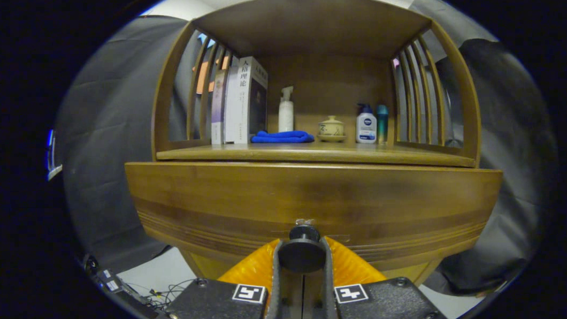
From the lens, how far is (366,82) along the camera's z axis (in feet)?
1.807

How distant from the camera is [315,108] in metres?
0.615

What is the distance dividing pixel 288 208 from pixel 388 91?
2.155 feet

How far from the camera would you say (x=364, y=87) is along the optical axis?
557 millimetres

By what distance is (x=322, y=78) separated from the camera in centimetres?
59.1

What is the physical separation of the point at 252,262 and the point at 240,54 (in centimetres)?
65.8

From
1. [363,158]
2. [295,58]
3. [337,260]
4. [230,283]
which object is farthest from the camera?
[295,58]

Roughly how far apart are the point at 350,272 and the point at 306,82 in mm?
689

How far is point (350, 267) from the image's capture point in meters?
0.080

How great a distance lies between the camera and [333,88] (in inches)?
23.11

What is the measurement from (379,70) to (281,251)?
0.749 m

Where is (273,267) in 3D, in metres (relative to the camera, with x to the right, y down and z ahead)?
(-0.009, 0.079, 0.090)

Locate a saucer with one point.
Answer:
(331, 138)

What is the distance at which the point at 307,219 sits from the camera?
145 mm

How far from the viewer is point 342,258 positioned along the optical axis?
9.3cm

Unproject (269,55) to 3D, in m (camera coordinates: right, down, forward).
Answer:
(-0.067, -0.446, 0.531)

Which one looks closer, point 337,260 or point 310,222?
point 337,260

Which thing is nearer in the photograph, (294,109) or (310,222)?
(310,222)
